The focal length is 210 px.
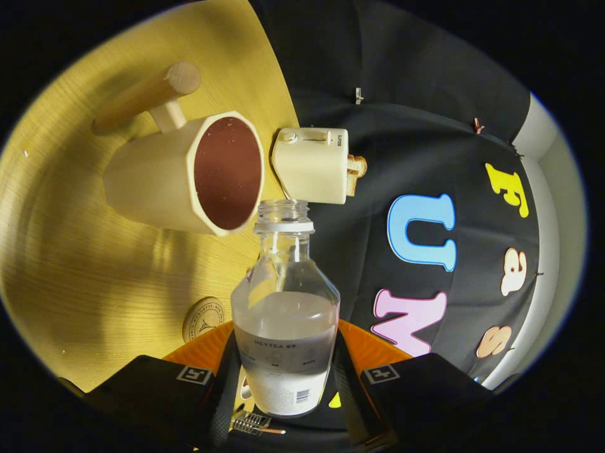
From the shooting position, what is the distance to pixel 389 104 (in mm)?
825

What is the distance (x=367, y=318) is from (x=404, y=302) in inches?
5.64

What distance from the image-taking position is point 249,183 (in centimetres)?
13.5

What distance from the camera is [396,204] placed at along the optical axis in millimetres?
717

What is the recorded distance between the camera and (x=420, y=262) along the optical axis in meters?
0.636

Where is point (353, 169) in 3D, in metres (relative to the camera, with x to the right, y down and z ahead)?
(0.114, -0.146, 0.435)

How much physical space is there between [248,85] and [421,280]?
31.57 inches

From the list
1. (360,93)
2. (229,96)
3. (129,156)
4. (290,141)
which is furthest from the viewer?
(360,93)

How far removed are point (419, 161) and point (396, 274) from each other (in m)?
0.566

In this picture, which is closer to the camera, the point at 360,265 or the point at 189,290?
the point at 189,290

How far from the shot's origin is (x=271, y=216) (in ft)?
0.328

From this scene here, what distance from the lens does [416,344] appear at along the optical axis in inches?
21.23

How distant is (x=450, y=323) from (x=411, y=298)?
23.1 cm

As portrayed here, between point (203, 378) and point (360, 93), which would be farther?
point (360, 93)

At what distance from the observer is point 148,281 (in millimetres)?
144

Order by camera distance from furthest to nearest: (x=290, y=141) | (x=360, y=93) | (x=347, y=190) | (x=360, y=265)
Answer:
(x=360, y=93), (x=360, y=265), (x=347, y=190), (x=290, y=141)

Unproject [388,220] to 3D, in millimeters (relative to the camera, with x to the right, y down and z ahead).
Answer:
(311, -27, 702)

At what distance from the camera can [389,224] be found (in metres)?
0.696

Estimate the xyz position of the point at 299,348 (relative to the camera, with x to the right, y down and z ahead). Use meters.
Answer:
(-0.001, 0.068, 0.084)

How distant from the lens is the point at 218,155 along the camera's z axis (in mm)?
126

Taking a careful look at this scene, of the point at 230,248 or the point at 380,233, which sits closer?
the point at 230,248

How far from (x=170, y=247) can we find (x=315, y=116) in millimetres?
1012

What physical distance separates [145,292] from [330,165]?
36.3 cm
